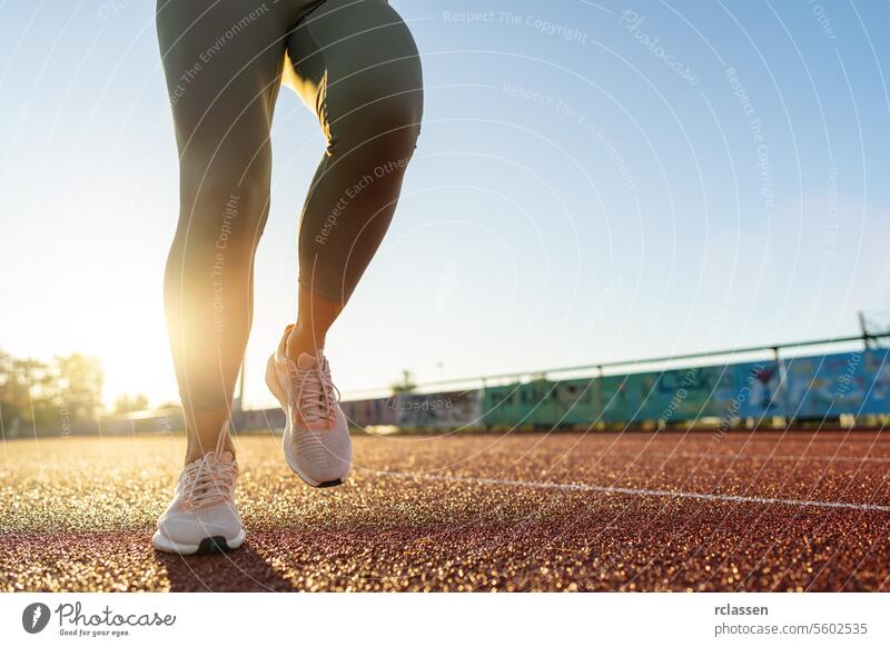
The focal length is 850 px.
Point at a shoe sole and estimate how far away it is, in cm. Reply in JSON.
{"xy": [287, 429], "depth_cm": 125.9}
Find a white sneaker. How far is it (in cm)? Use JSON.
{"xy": [310, 417], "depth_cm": 121.7}
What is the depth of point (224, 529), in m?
1.011
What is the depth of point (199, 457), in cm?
105.8
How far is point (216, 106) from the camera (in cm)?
106.2
